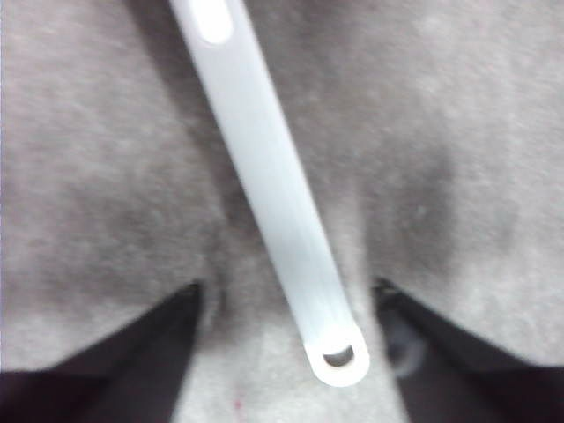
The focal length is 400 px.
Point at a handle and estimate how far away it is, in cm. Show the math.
Pixel: (273, 190)
Endpoints: (247, 198), (304, 175)
Size in pixels = sqrt((304 - 247)^2 + (198 - 175)^2) = 61 px
True size ≈ 2.0 cm
Depth = focal length * true size / size in pixels = 400 * 2.0 / 61 = 13.1 cm
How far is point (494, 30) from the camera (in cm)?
14.8
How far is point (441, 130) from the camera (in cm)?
14.6
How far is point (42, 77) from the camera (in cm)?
12.8
